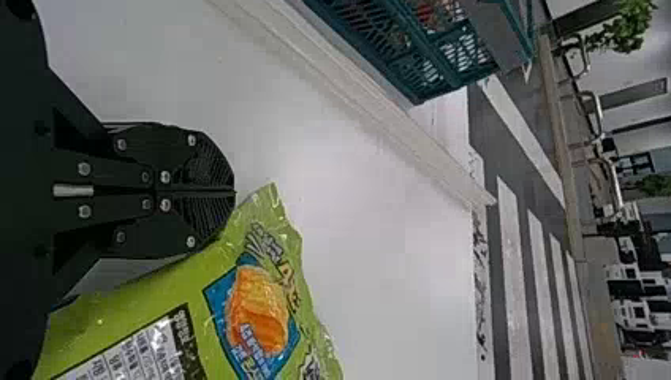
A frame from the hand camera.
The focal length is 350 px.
Which one is less deep in the scene, the spot at pixel (272, 110) or the spot at pixel (627, 217)?
A. the spot at pixel (272, 110) B. the spot at pixel (627, 217)
A
what is distance between the spot at pixel (268, 22) and the spot at pixel (377, 68)
A. 186 millimetres B. 334 millimetres
A
Say which is more distant from the camera: the spot at pixel (299, 148) or the spot at pixel (483, 83).
A. the spot at pixel (483, 83) B. the spot at pixel (299, 148)
A
